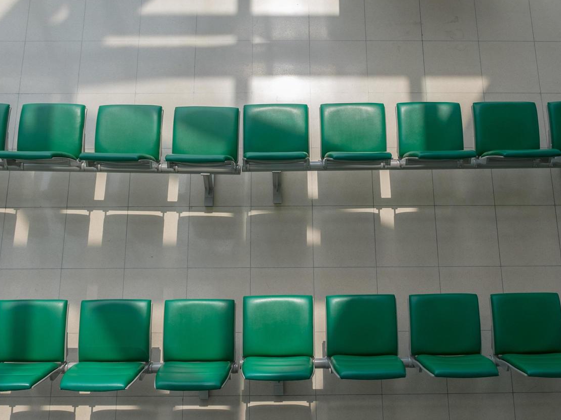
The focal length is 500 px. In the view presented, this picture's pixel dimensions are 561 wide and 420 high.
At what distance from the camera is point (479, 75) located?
4787 millimetres

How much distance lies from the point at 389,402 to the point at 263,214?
72.8 inches

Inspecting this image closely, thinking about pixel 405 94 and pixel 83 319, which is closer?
pixel 83 319

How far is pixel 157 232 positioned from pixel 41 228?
1008 mm

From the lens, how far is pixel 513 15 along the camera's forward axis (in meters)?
4.96

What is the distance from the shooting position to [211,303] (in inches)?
151

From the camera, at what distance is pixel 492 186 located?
4.45 m

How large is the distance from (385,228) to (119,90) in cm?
278

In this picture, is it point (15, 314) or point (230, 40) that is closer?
point (15, 314)

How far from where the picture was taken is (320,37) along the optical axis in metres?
4.87

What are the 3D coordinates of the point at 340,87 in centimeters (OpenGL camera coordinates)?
(57, 116, -474)

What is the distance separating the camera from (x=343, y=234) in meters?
4.33

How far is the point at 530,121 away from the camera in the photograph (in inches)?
172

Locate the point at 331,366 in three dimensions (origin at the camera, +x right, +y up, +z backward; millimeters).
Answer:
(367, -1131, -3620)

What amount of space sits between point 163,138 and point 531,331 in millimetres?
3484

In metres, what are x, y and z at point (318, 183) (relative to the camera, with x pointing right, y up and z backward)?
(0.34, 0.24, -4.46)

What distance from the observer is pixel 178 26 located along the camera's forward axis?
492 centimetres

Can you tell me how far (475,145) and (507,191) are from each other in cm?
50

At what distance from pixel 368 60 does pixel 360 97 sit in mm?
403

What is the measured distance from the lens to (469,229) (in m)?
4.35
